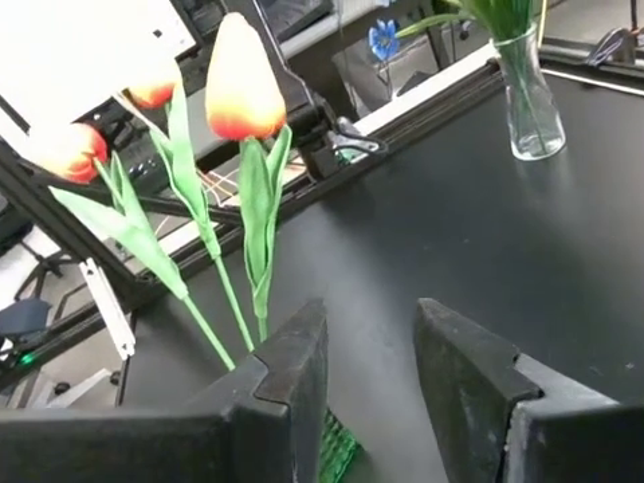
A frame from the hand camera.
Operator: depth from camera for the surface at x=478, y=399
Robot: Close to 2.7 inches.
Operator: What's the camera depth reading for the surface at x=128, y=193?
Robot: I'd estimate 11.4 inches.
Operator: So how much further back is the surface at x=471, y=269 than the surface at x=192, y=193, then?
Robot: Something like 6.1 inches.
